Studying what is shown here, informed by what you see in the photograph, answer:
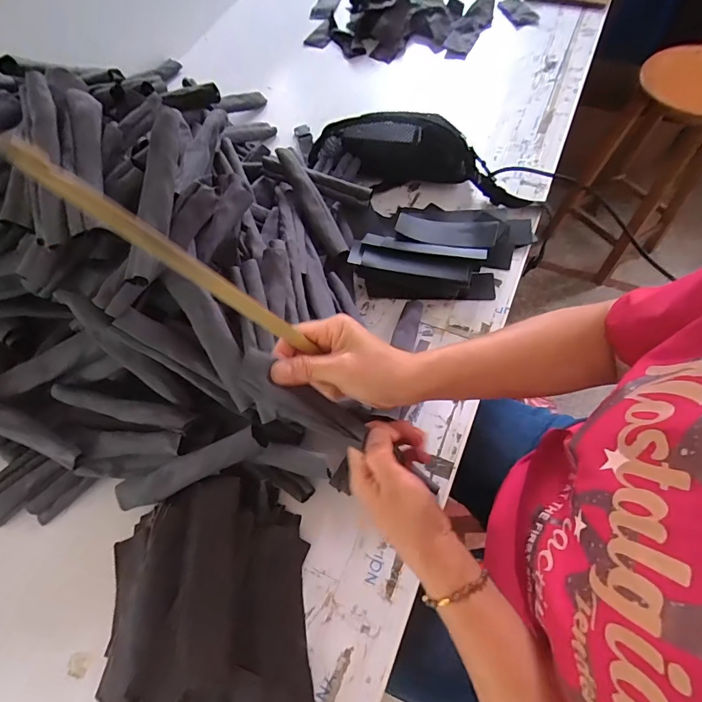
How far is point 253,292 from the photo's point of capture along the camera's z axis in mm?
495

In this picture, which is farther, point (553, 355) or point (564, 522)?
point (553, 355)

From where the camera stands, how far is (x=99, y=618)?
1.517ft

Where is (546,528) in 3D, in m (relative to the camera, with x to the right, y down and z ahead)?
(0.158, 0.144, 0.339)

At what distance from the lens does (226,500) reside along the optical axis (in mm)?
472

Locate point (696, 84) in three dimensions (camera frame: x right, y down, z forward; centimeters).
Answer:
(92.6, -71.6, 112.3)

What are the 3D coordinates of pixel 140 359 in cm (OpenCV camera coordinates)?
(-23.8, 1.0, 47.5)

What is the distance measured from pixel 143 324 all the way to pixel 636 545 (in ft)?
1.553

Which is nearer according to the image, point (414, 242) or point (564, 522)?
point (564, 522)

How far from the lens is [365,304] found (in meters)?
0.632

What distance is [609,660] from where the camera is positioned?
0.229m

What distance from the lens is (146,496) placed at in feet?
1.581

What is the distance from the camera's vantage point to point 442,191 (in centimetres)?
72.9

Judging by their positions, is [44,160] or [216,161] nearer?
[44,160]

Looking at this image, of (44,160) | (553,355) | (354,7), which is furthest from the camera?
(354,7)

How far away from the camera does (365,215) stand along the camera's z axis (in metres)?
0.647

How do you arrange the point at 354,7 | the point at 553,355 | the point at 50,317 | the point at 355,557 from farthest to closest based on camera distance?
the point at 354,7 → the point at 50,317 → the point at 355,557 → the point at 553,355

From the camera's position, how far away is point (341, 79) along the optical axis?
1.007 meters

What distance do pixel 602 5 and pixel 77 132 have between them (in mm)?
1163

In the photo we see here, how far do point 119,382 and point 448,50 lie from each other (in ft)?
3.130

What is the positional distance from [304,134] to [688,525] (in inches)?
32.48

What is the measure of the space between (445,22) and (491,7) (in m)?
0.109

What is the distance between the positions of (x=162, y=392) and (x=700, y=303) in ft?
1.708
